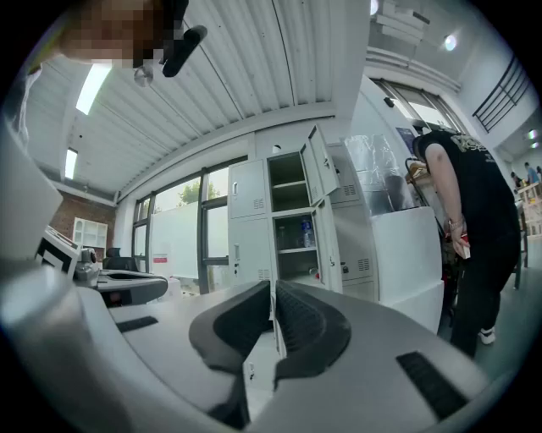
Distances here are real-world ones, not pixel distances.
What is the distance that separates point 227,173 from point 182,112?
1.117m

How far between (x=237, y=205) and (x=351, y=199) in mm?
748

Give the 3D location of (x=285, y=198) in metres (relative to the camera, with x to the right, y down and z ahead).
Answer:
(0.114, -0.163, 1.072)

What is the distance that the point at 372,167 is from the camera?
0.757 metres

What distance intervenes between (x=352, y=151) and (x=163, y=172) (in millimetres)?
2989

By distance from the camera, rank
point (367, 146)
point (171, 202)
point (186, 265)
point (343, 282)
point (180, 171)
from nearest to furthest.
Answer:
point (343, 282) → point (367, 146) → point (186, 265) → point (180, 171) → point (171, 202)

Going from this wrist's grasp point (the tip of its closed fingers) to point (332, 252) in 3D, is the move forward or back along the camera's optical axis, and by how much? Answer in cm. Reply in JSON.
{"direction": "forward", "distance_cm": 37.9}

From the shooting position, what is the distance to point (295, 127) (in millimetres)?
1470

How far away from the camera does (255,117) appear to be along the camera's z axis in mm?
1510

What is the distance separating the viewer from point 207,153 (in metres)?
1.732

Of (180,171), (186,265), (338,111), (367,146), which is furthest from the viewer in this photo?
(180,171)

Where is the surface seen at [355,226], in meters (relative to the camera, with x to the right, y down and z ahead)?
(0.480, 0.050, 0.666)

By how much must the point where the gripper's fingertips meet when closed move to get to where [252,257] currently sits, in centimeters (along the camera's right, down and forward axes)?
(-11.5, 19.7, 66.9)

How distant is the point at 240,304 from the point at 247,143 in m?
1.972

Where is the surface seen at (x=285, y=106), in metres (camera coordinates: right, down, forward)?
(0.184, -1.518, 1.427)

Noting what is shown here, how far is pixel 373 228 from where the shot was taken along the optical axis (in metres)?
0.627

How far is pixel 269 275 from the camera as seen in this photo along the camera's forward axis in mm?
728

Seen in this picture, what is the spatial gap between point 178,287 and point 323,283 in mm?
1636

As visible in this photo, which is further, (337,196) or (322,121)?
(322,121)

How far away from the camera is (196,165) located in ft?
6.362

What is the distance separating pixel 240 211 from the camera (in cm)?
85.9

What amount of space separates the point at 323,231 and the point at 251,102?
1.783 metres

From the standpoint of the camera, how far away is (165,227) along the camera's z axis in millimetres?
2122

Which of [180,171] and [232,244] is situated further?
[180,171]

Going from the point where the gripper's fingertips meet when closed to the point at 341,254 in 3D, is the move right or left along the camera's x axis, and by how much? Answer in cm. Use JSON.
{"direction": "right", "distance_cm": 39.7}

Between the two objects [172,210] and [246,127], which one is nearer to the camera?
[246,127]

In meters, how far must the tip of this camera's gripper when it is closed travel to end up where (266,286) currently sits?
0.009
